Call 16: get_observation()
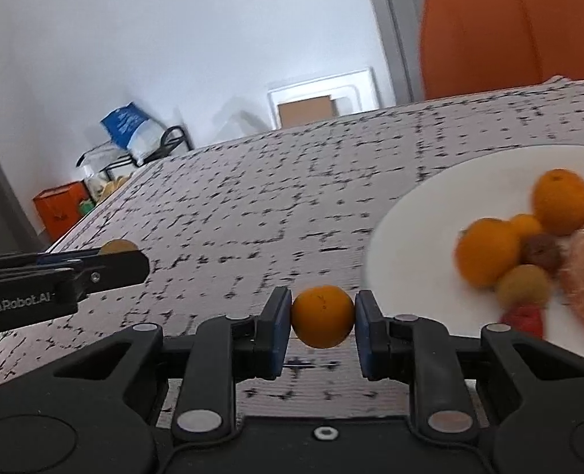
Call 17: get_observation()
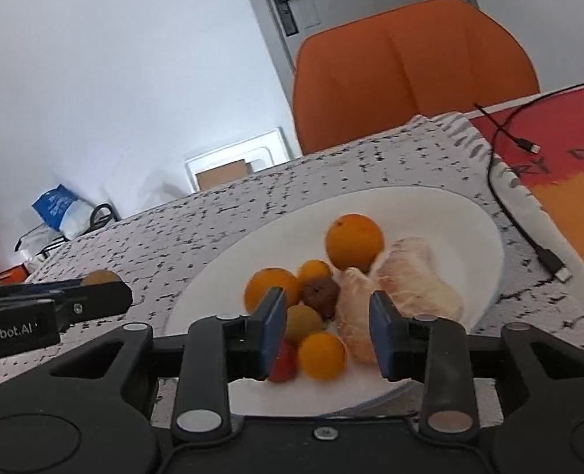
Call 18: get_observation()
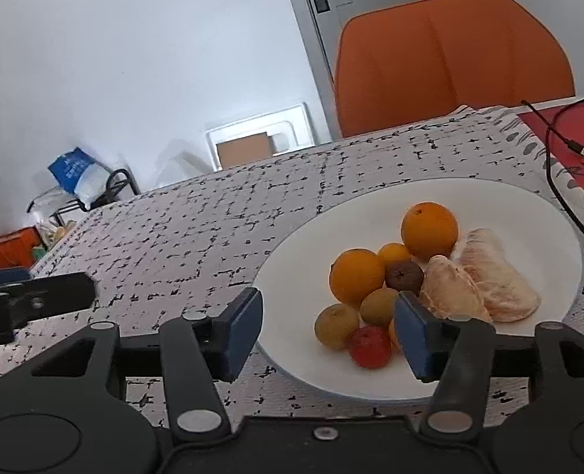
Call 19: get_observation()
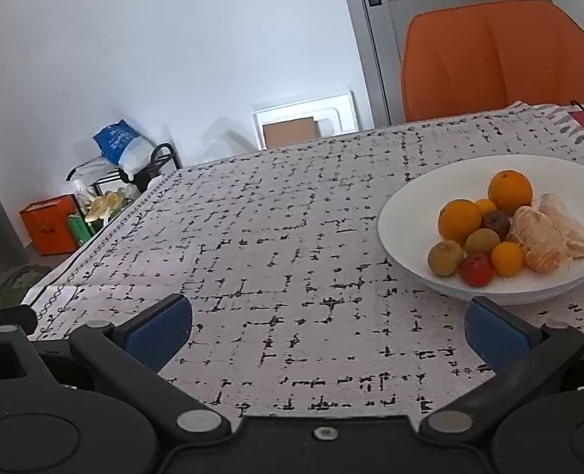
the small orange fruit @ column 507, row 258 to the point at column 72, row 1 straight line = 2320 mm
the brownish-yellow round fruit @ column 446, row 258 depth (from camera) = 295 mm
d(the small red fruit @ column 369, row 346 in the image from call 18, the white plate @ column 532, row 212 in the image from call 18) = 141 mm
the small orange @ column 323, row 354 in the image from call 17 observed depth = 210 mm
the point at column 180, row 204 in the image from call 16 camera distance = 463 mm
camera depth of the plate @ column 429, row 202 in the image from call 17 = 276 mm
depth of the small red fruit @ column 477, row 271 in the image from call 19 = 278 mm
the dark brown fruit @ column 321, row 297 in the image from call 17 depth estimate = 249 mm
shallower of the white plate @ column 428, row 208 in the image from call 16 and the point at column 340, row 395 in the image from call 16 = the point at column 340, row 395 in the image from call 16
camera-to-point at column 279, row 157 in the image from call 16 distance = 489 mm
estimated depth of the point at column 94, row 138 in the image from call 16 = 2164 mm
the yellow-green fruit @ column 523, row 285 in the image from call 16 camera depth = 182 mm
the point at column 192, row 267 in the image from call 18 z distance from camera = 396 mm
